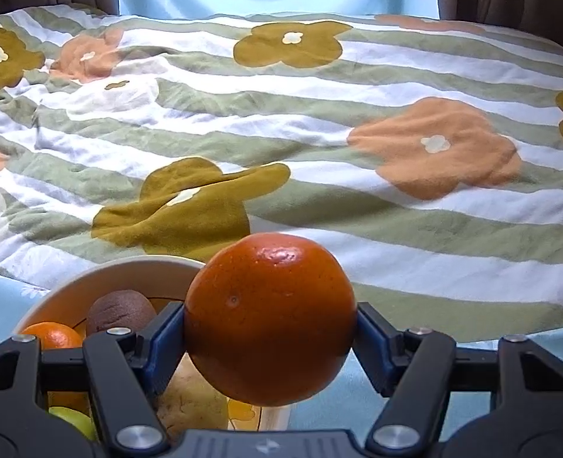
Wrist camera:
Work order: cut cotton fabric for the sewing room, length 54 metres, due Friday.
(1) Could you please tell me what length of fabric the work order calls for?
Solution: 54 metres
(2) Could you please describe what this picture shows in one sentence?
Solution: A black gripper holds a round, shiny orange object above a bowl of fruit-like items, with a striped, flowered cloth spread out behind.
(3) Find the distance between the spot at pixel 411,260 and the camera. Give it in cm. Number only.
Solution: 54.1
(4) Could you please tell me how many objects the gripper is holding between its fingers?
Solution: The gripper is holding one object.
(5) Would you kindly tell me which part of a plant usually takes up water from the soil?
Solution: The roots
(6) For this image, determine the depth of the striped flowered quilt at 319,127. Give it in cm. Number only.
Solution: 75.2
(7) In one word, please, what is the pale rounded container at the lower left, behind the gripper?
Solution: Bowl
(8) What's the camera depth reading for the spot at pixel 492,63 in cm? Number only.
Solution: 85.0
